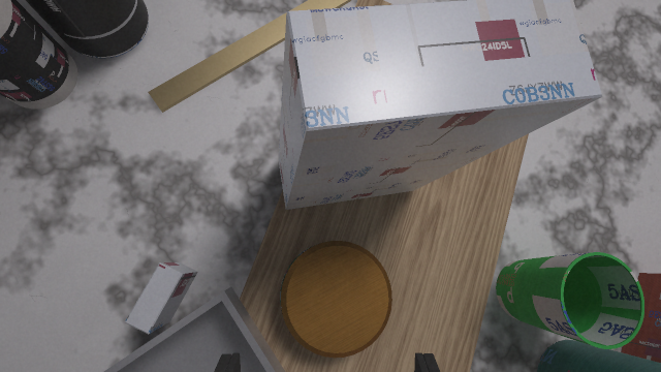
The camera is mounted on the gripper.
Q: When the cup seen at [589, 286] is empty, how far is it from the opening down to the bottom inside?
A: 7.9 centimeters
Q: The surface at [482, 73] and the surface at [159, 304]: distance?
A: 23.2 centimeters
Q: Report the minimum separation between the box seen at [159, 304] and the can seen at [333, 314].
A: 6.7 centimeters
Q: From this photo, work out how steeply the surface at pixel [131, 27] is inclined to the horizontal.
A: 90 deg
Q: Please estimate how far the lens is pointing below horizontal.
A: 76 deg
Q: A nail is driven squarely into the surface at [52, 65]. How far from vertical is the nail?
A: 90 deg
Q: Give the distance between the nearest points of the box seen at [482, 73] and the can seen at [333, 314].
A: 3.3 centimeters
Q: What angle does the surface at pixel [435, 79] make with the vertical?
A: 90 deg
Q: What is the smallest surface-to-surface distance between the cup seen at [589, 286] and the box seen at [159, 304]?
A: 25.1 centimeters
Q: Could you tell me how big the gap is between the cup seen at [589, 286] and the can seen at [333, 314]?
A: 10.2 centimeters
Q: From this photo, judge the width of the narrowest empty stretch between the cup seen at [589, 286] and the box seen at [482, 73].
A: 10.0 centimeters
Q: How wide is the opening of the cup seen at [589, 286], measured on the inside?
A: 5.9 centimeters
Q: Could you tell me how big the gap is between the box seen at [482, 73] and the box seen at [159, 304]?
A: 8.6 centimeters
